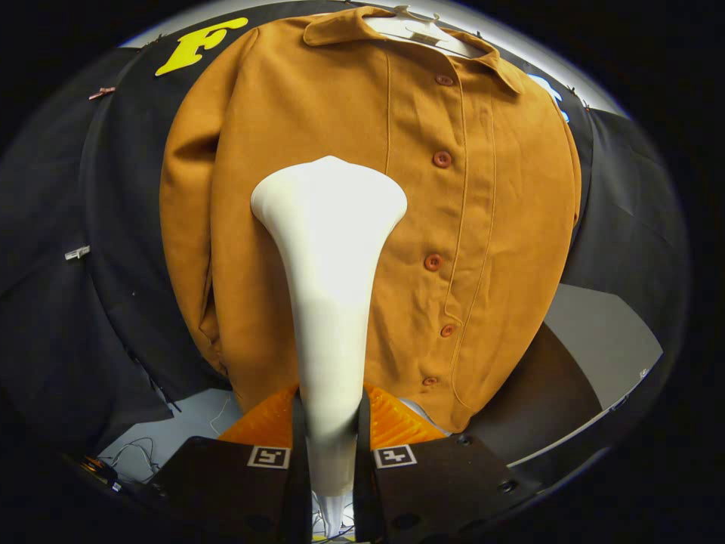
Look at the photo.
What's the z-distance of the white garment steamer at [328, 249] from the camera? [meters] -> 0.118
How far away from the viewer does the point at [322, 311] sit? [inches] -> 4.4
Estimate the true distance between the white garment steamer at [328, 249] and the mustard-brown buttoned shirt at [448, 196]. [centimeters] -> 12.1
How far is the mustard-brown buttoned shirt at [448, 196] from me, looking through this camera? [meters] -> 0.182
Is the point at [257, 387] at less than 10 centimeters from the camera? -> no
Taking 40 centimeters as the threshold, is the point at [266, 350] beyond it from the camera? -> no
